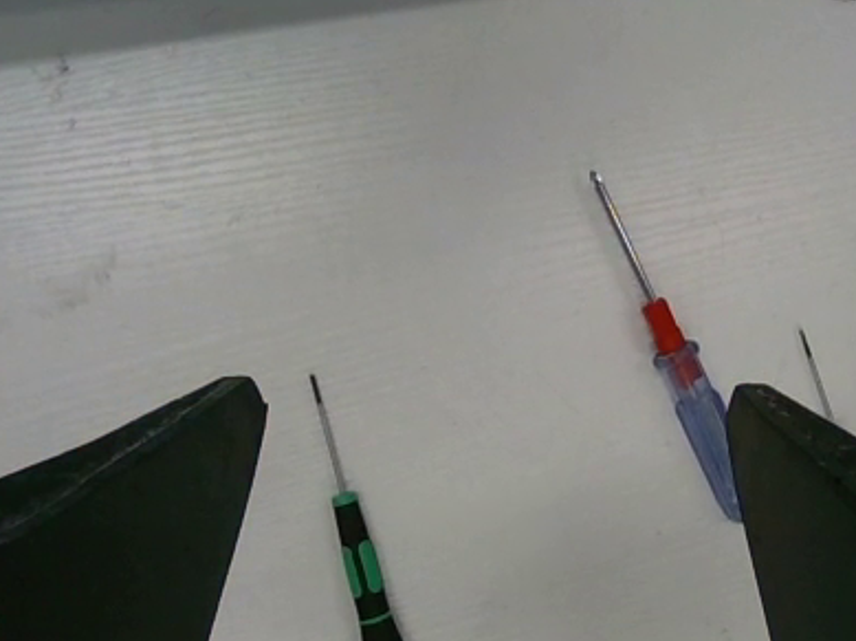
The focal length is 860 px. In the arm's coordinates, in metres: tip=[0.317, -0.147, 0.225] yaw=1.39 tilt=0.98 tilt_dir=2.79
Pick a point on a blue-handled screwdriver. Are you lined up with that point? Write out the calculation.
Blue-handled screwdriver: pixel (698, 399)
Going straight down, the gripper lands at: (393, 382)
Offset right in the image ≈ 0.126 m
Offset up in the image ≈ -0.007 m
Image right, in the arm's axes = (cos(yaw), sin(yaw)) = (cos(1.39), sin(1.39)) = (0.180, 0.984)
Image up, in the arm's axes = (-sin(yaw), cos(yaw)) = (-0.984, 0.180)
Move = offset right × image right + offset up × image up = 0.126 × (0.180, 0.984) + (-0.007) × (-0.984, 0.180) = (0.030, 0.123) m
Goal = tip + move = (0.317, -0.147) + (0.030, 0.123) = (0.347, -0.024) m
Length of the move = √(0.030² + 0.123²) = 0.127 m
Lined up (within 0.02 m)? 0.127 ≥ 0.02, so no
